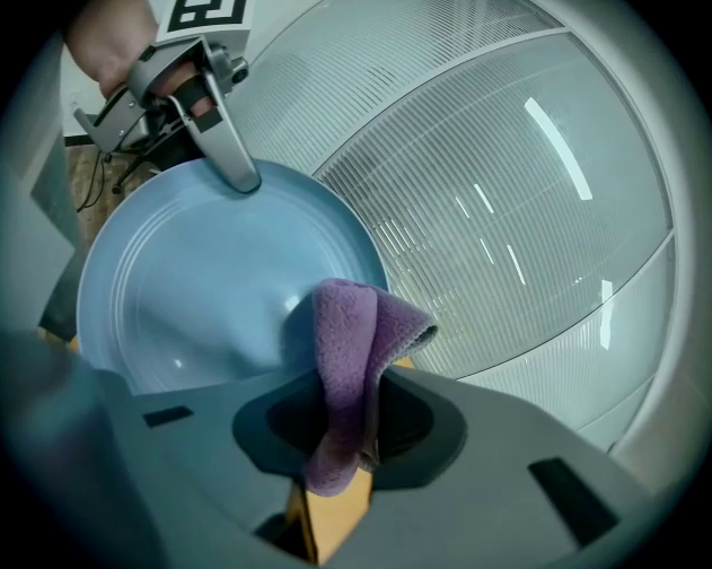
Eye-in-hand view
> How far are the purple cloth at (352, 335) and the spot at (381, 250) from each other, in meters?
0.584
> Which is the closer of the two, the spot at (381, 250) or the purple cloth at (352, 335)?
purple cloth at (352, 335)
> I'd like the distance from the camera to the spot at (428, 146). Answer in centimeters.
45.4
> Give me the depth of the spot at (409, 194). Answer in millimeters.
533
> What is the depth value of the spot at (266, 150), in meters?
0.672
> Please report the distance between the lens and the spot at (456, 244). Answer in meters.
0.523
